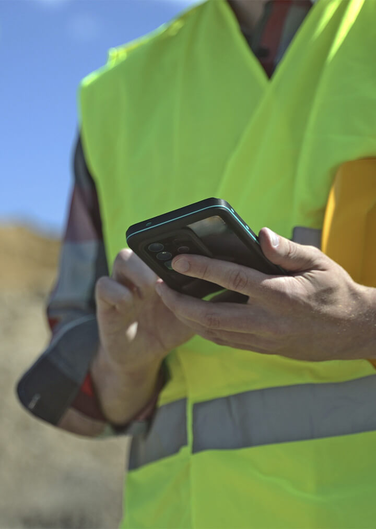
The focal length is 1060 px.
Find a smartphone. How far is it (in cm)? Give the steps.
Position in the image: (197, 239)
Edges: (127, 239), (285, 271)
Apparent span = √((285 − 127)² + (271 − 239)²) = 161 px
Real span ≈ 14.0 cm
Distance from the camera = focal length × real span / apparent span = 1060 × 14.0 / 161 = 92.2 cm
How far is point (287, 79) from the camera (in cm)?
105.2
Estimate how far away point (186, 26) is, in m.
1.199
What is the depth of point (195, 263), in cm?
91.6
